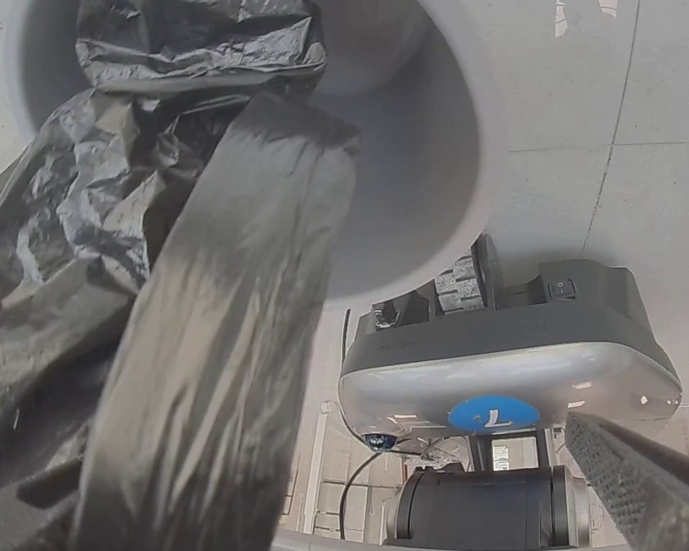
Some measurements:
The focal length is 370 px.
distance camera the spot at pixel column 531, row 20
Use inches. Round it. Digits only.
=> 10
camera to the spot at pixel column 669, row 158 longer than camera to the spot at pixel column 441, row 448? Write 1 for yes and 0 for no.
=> 0
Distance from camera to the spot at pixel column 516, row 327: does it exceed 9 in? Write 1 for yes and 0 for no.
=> 1
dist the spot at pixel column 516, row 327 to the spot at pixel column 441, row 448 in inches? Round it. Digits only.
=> 15
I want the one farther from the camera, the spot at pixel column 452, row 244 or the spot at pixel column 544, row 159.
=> spot at pixel column 544, row 159
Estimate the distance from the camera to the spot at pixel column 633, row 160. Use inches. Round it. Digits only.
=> 14
